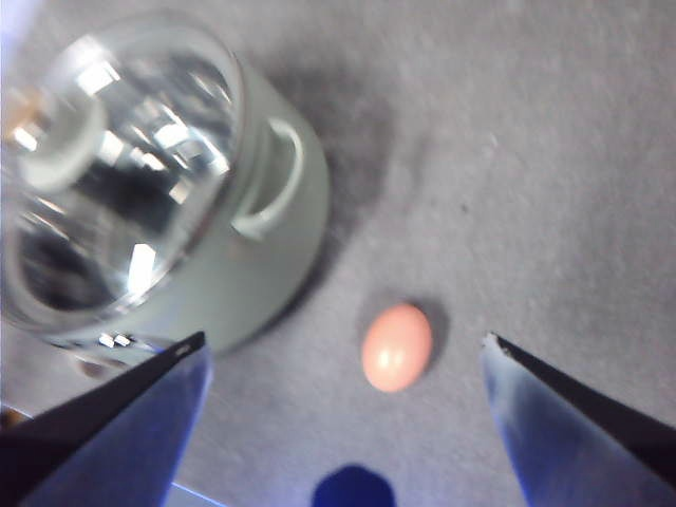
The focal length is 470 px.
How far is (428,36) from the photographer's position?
0.413 metres

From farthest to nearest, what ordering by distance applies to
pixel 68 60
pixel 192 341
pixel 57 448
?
pixel 68 60, pixel 192 341, pixel 57 448

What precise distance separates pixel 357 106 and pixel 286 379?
0.790ft

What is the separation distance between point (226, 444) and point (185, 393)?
311mm

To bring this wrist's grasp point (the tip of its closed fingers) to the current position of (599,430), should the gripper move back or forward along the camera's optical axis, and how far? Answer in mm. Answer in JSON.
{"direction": "back", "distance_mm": 62}

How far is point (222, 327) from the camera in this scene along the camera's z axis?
33.3 centimetres

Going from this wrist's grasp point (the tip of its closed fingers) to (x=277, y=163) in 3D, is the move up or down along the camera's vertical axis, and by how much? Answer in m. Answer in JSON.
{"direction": "up", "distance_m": 0.082}

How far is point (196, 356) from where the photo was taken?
0.106m

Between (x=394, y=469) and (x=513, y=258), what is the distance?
0.539 ft

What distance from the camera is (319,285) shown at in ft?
1.261

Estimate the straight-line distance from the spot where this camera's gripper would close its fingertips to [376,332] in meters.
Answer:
0.191

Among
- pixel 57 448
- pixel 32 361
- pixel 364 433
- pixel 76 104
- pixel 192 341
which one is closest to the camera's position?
pixel 57 448

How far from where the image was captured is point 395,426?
329mm

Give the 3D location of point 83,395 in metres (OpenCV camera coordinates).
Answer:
(-0.042, 0.023, 0.077)

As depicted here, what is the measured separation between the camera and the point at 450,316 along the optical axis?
1.100ft

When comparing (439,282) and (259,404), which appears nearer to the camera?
(439,282)

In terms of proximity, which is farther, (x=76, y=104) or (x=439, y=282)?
(x=439, y=282)

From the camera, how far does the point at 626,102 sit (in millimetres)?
327

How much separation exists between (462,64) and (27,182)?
32.7 cm

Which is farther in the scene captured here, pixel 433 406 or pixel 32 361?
pixel 32 361

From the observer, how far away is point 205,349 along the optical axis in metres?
0.112

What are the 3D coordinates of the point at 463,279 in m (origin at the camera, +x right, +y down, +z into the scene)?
(0.083, 0.019, 0.339)

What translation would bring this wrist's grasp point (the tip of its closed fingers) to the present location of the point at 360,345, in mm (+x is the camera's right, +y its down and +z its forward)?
(11, 44, 222)

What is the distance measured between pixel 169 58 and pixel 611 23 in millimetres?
326

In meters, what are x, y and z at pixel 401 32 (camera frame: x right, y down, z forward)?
(0.049, -0.196, 0.427)

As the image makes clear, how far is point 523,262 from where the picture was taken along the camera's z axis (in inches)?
12.79

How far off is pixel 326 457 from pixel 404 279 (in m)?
0.140
